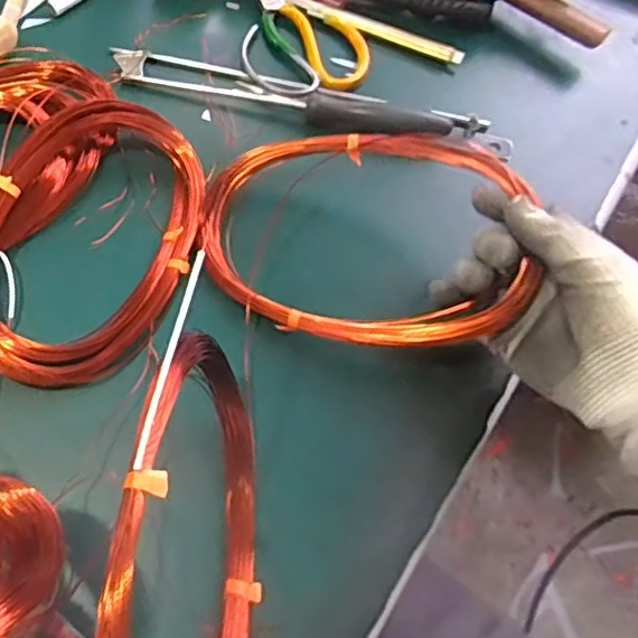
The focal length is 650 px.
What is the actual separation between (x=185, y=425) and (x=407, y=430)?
5.09 inches

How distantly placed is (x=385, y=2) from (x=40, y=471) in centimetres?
44.9

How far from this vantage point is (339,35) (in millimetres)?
538

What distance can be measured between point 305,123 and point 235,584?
321 millimetres

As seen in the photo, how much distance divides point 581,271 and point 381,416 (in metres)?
0.13

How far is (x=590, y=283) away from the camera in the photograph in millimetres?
359

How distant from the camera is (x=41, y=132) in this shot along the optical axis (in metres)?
0.43

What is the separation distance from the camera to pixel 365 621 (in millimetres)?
370

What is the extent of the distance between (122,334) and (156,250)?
6.4cm

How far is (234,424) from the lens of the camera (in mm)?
374

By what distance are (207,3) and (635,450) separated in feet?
1.49

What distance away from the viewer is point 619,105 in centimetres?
55.3

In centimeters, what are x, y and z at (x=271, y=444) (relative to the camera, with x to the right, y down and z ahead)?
(-3.3, 6.9, 38.9)

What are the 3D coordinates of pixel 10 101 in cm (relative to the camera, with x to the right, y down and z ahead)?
(-23.1, -16.4, 43.3)

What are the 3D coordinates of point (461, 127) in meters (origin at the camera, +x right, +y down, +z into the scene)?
(0.100, -0.148, 0.513)

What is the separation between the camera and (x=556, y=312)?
389 millimetres

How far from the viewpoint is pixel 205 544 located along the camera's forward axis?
0.37 meters

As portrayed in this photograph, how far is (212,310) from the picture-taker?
1.374ft
